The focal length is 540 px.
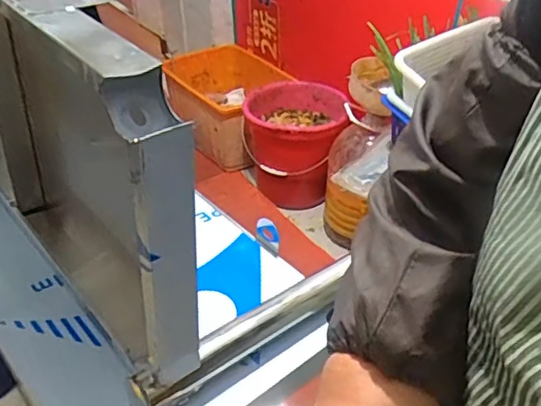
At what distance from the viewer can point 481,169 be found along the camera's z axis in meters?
0.29

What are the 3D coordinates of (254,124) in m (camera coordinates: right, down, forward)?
(-0.047, -0.246, 1.713)

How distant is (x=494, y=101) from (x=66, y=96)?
47.0 centimetres

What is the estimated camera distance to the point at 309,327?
0.54m

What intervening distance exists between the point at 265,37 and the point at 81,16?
178.1cm

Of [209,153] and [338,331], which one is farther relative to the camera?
[209,153]

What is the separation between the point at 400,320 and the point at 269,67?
6.814ft

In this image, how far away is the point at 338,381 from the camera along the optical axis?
1.027ft

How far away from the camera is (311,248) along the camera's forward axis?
2.25 metres

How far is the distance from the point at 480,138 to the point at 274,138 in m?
1.41

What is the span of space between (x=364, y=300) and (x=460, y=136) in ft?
0.36

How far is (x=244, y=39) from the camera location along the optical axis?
2088mm

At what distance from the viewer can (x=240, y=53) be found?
2330mm

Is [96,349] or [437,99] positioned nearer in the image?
[437,99]

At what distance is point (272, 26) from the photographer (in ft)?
6.78

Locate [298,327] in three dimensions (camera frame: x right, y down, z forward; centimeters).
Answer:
(2.8, 12.2, 52.7)

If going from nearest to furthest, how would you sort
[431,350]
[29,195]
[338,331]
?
[431,350] < [338,331] < [29,195]

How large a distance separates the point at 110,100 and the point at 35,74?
290 millimetres

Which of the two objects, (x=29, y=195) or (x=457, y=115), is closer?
(x=457, y=115)

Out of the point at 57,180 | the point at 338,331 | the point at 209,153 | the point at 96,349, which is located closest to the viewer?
the point at 338,331

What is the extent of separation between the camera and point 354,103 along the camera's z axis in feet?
5.15

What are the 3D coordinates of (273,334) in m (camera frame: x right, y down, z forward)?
(0.003, 0.123, 0.505)

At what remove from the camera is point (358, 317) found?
310 millimetres
